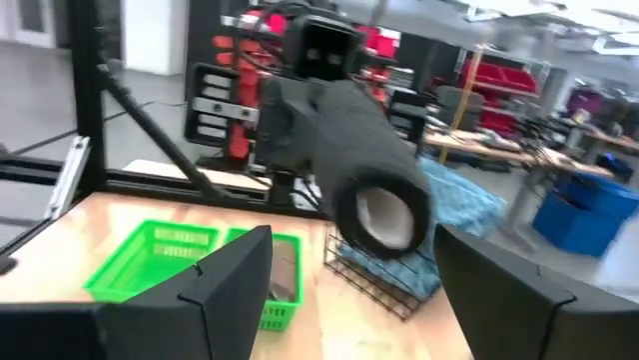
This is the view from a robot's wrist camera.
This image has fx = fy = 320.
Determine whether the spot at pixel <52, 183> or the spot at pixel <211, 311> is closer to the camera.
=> spot at pixel <211, 311>
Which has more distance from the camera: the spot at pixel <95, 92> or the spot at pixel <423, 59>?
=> spot at pixel <423, 59>
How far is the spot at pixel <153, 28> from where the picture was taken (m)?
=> 4.196
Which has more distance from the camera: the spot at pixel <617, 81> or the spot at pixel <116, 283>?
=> spot at pixel <617, 81>
